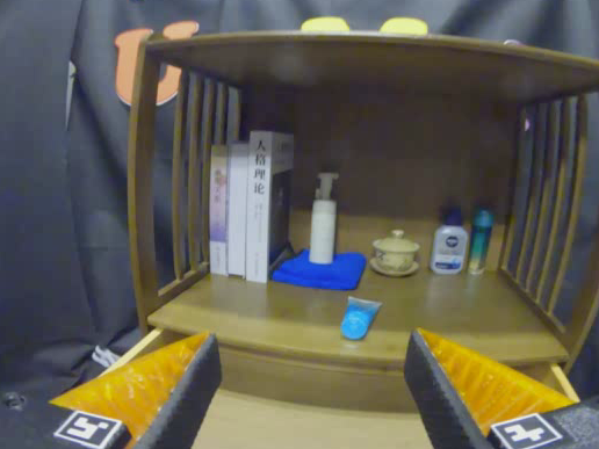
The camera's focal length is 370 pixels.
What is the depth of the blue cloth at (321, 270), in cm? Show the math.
Real size ≈ 14.2 cm
Edge pixels: (277, 268), (362, 272)
Size in the image = √((362 - 277)² + (272 - 268)²) = 85 px
Depth = focal length × real size / size in the image = 370 × 14.2 / 85 = 61.8 cm
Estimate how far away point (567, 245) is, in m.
0.409
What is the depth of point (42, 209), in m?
0.933
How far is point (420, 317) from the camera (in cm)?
47.4
